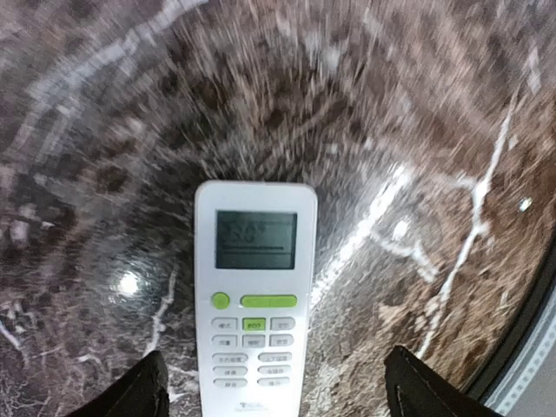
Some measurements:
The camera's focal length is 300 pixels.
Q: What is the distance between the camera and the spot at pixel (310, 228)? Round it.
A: Around 14 cm.
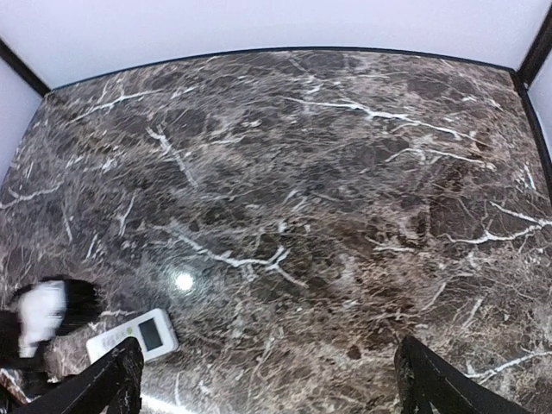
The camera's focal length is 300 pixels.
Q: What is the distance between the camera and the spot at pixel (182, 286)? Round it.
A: Around 35 cm.
